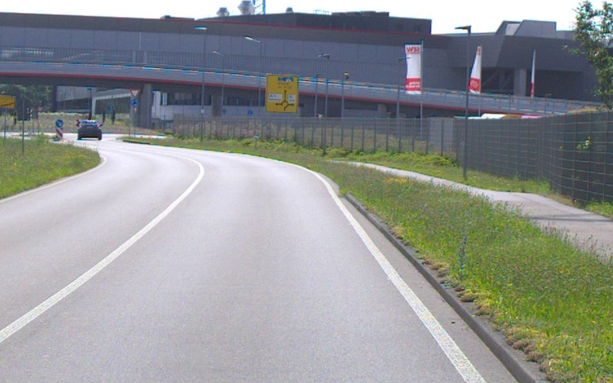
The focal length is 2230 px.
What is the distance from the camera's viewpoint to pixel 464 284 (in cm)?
1984

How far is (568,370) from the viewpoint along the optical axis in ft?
41.4

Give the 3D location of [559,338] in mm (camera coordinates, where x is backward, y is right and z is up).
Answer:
(-14226, 1606, -929)

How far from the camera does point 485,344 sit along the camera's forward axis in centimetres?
1543

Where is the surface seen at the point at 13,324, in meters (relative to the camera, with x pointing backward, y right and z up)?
(-16.99, -2.23, -1.01)

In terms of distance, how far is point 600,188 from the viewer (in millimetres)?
46795

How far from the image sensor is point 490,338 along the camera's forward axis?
1593 centimetres

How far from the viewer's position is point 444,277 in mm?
22212

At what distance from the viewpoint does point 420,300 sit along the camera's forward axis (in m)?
19.4

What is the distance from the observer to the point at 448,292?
20267 mm

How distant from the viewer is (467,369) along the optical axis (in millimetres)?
13938

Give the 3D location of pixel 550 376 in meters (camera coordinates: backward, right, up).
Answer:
(-12.75, 1.39, -1.05)
